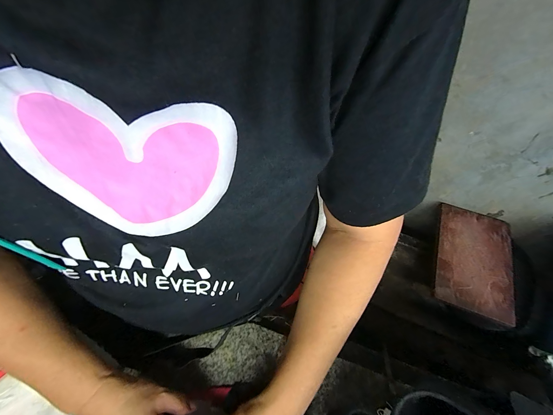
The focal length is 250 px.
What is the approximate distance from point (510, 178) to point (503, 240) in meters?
0.184

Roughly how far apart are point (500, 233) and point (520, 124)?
0.336m

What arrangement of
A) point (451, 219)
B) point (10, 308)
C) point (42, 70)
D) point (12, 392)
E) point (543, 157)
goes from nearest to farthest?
point (42, 70) < point (10, 308) < point (12, 392) < point (543, 157) < point (451, 219)

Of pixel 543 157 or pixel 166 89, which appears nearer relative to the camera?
pixel 166 89

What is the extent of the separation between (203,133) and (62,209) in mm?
107

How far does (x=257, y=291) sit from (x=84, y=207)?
0.603 ft

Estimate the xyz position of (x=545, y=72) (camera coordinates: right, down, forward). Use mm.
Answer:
(443, -223, 412)

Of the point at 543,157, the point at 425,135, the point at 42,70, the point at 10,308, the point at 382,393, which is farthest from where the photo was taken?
the point at 543,157

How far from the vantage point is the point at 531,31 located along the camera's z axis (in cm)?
39.1

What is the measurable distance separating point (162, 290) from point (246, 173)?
6.43 inches

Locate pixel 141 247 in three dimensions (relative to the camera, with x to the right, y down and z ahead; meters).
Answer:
(-0.101, 0.030, 0.186)

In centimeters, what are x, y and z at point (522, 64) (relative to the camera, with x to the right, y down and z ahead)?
(41.5, -24.2, 42.2)

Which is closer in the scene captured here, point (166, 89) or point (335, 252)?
point (166, 89)

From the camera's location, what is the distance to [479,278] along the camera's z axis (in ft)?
2.076

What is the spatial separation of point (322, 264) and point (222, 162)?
7.03 inches

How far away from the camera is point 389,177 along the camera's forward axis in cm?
19.0

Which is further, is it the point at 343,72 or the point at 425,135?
the point at 425,135

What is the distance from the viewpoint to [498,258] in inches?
26.08

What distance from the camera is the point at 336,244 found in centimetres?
27.5

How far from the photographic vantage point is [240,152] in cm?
13.6

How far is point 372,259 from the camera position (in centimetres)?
25.5

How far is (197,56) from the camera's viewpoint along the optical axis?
10.8cm

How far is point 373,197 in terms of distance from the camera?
20.4 centimetres
